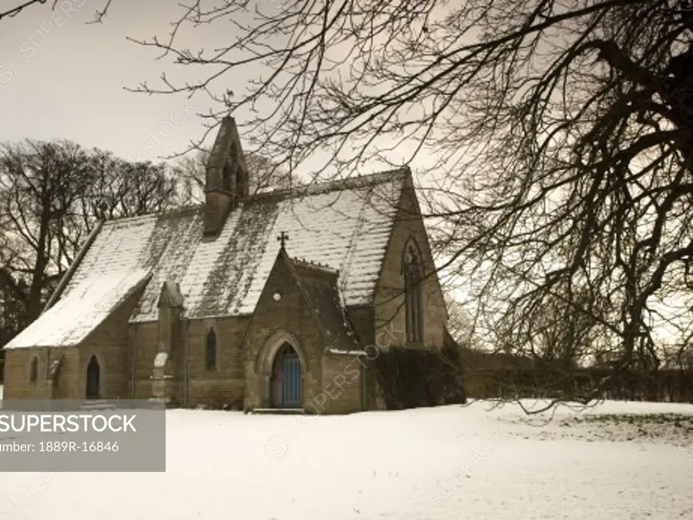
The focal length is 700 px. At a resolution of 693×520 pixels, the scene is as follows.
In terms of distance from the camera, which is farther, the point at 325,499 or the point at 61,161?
the point at 61,161

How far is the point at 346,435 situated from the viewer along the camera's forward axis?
1708 cm

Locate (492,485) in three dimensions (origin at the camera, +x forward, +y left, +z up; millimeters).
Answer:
(10401, -2153, -3319)

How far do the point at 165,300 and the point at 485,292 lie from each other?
946 inches

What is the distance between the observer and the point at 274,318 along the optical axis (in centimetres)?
2525

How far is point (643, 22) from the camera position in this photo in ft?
24.8

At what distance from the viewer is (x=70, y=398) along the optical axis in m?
28.7

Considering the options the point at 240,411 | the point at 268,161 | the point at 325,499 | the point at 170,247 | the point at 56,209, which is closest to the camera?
the point at 268,161

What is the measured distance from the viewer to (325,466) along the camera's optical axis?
12058 mm

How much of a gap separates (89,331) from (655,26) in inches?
1053

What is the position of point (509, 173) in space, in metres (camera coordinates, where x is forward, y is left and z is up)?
(7.67, -1.77, 0.94)

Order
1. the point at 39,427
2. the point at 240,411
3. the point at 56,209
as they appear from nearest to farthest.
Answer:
the point at 39,427 → the point at 240,411 → the point at 56,209

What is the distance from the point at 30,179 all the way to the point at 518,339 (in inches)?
1833

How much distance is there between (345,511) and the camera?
8.63 m

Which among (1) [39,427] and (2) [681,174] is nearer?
(2) [681,174]

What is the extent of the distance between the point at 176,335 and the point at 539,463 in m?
20.0

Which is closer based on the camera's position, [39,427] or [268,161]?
[268,161]

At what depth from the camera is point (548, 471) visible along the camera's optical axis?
1159 cm

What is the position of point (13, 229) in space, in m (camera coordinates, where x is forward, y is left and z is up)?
(46.75, 22.35, 2.05)

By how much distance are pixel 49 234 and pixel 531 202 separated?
155ft

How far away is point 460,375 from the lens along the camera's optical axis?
30503 mm

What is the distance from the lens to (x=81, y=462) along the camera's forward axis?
41.6ft

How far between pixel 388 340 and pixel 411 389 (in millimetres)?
2348
